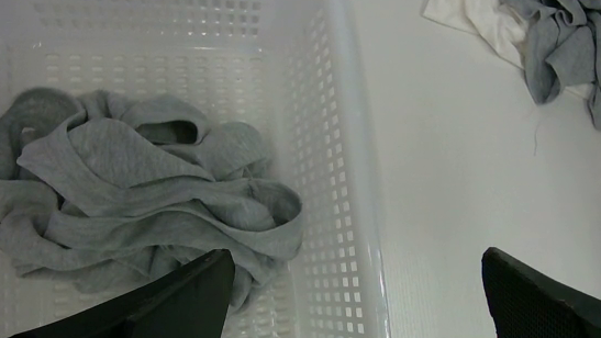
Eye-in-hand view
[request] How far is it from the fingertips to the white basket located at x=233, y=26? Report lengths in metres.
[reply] 0.286 meters
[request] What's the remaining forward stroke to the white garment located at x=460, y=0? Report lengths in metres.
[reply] 0.373 meters
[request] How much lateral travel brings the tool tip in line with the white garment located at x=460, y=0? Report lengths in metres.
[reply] 0.112 meters to the right
